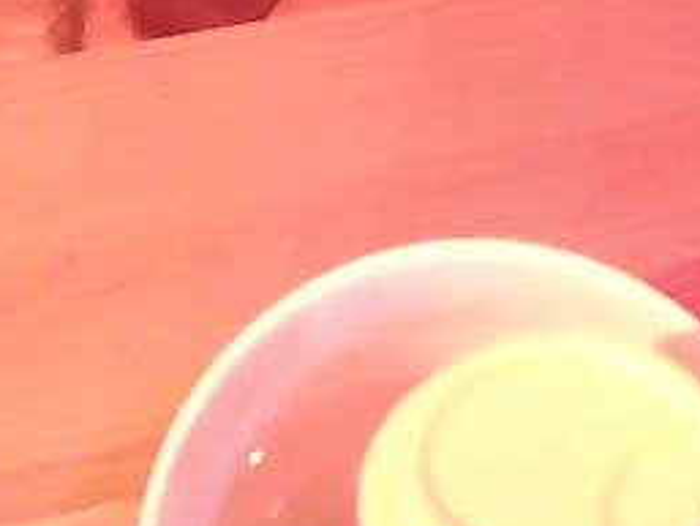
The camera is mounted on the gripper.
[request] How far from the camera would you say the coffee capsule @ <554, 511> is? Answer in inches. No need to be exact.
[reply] Close to 4 in.
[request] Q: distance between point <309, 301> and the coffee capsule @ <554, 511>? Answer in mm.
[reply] The distance is about 56 mm.
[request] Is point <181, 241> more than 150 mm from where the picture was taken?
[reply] yes
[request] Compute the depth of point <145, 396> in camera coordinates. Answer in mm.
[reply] The camera is 236 mm from point <145, 396>.
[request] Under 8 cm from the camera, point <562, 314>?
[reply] no
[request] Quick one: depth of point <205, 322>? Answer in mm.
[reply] 240 mm or so.
